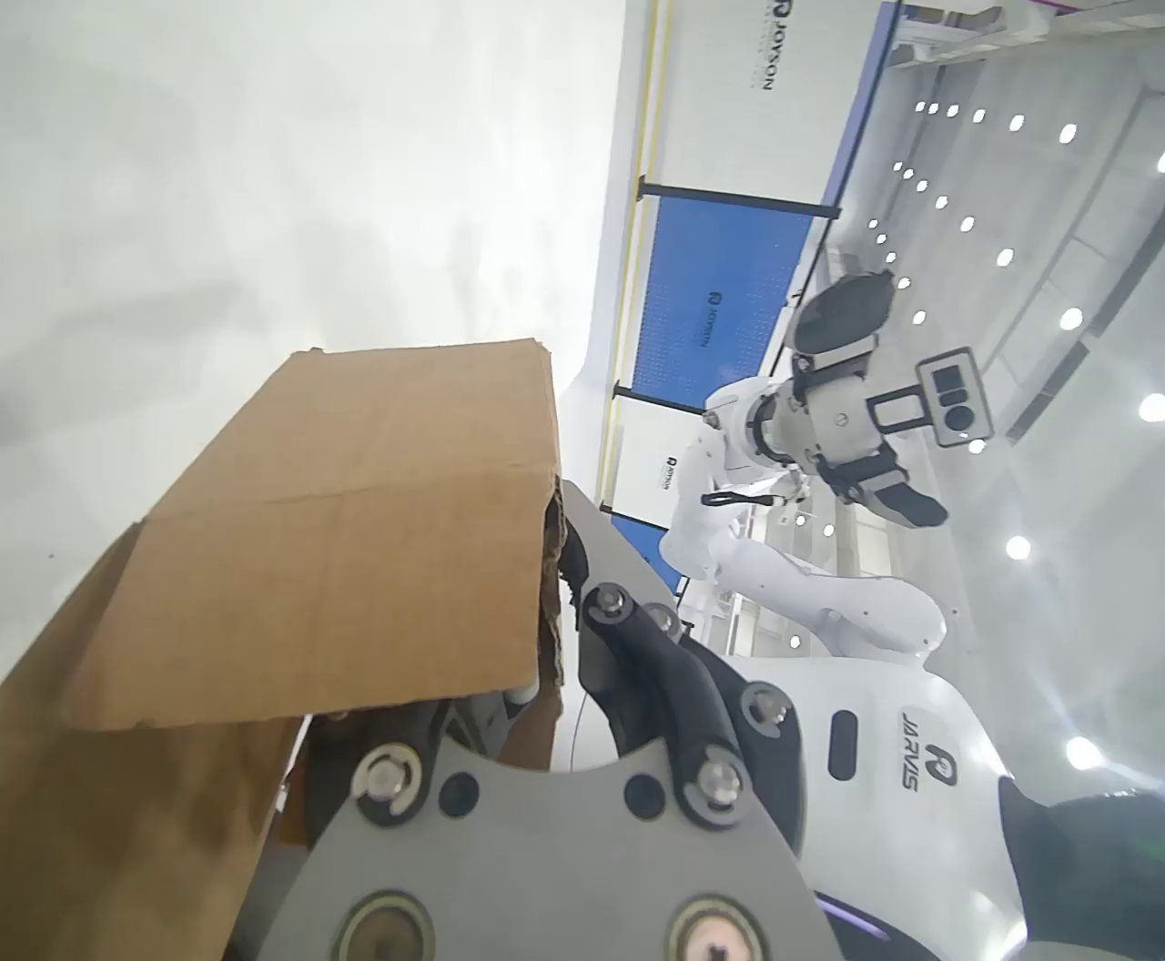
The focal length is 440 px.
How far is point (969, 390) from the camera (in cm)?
28.9
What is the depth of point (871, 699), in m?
0.417
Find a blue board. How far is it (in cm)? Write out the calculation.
Location: (722, 261)
Endpoints: (707, 396), (736, 206)
Size in pixels = √((736 − 707)² + (396 − 206)²) = 192 px
True size ≈ 126.3 cm
Depth = focal length × true size / size in pixels = 440 × 126.3 / 192 = 289.4 cm
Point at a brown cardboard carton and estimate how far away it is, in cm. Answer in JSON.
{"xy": [349, 549], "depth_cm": 7.4}
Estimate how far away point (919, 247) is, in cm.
594.5
